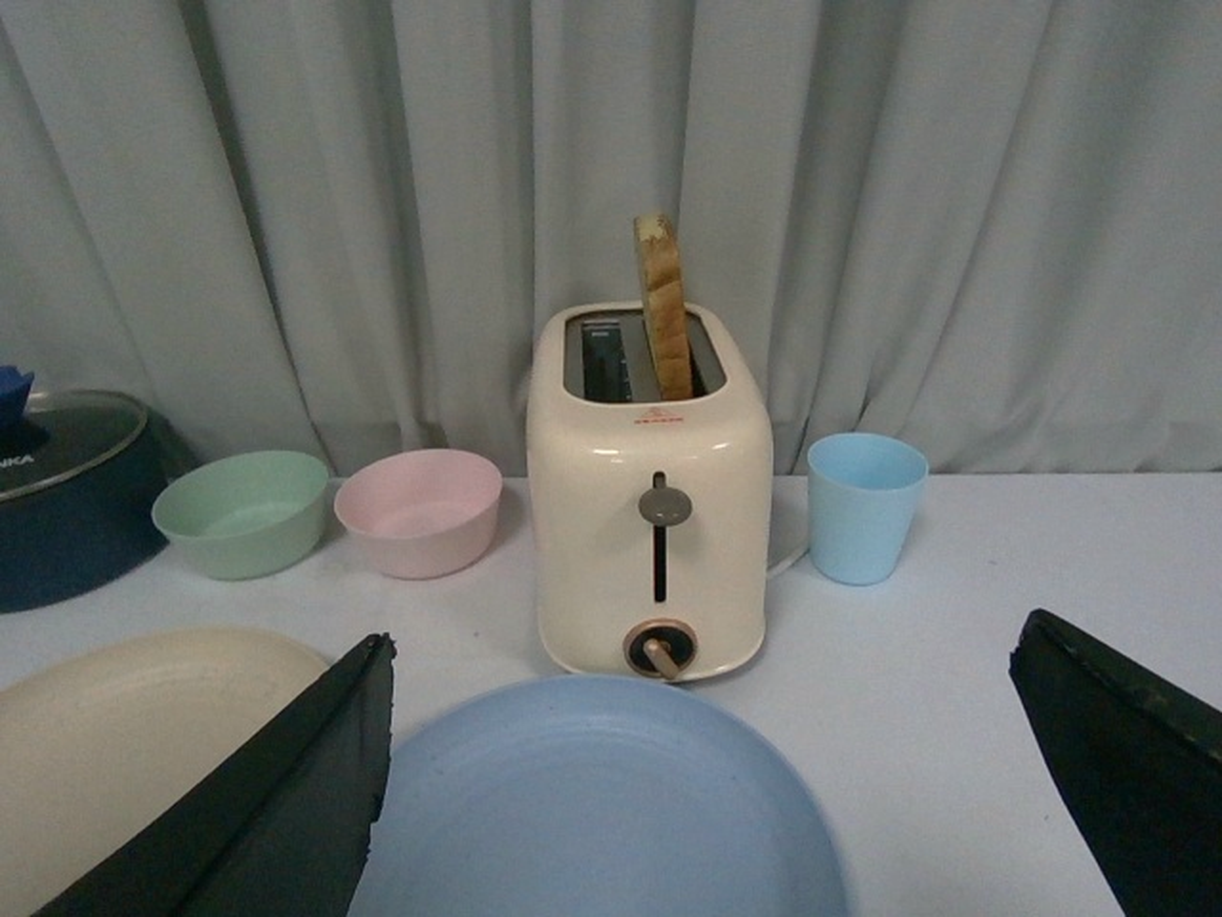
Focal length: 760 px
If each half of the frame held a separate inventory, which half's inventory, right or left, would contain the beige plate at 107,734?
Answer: left
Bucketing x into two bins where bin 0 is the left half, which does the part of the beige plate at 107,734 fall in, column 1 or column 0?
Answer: column 0
